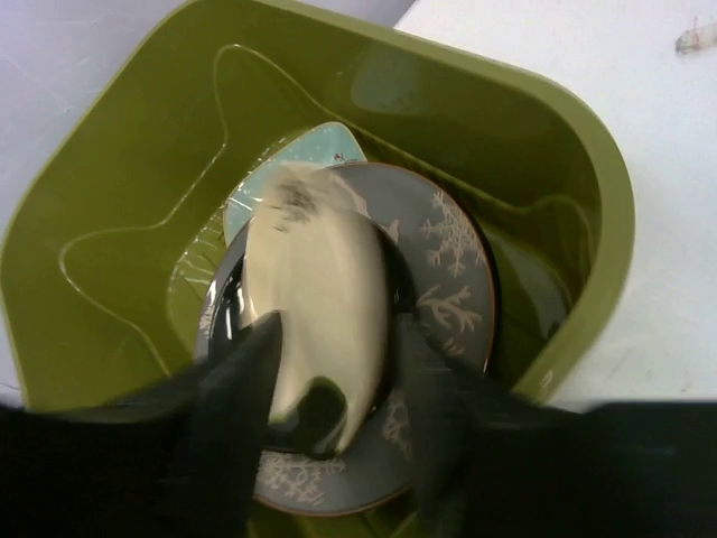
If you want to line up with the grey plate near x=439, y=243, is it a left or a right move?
Right, as far as I can tell.
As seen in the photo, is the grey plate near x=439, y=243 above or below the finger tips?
In the photo, the grey plate near x=439, y=243 is above the finger tips.
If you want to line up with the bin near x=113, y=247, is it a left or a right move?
Left, as far as I can tell.
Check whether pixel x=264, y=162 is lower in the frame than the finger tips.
No.
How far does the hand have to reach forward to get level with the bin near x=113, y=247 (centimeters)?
Estimated 18.7 centimeters.
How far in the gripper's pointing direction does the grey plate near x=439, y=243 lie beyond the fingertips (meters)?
Something like 0.085 meters.
